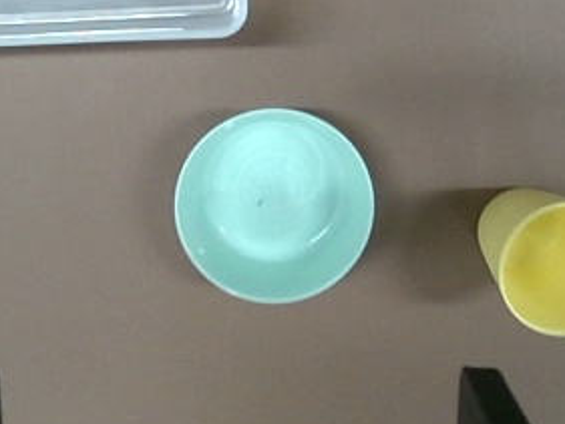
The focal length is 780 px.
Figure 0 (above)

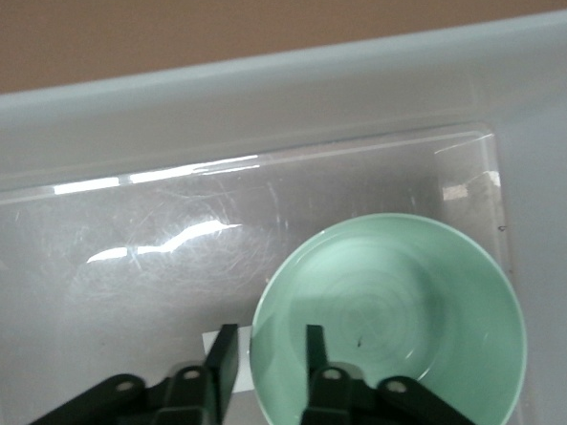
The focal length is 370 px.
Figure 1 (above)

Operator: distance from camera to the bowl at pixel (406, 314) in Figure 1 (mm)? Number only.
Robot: 203
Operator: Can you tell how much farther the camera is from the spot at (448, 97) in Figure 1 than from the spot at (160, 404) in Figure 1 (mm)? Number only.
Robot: 44
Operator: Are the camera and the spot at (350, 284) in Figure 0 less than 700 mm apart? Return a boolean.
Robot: True
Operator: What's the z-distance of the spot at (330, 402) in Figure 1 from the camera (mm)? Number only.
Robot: 99
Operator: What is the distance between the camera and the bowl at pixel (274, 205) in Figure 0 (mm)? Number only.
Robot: 515
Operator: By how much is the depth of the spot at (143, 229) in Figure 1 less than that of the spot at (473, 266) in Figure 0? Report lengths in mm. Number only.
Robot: 325
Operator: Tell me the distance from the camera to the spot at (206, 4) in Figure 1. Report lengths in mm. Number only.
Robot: 205
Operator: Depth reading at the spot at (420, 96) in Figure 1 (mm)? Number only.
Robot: 145
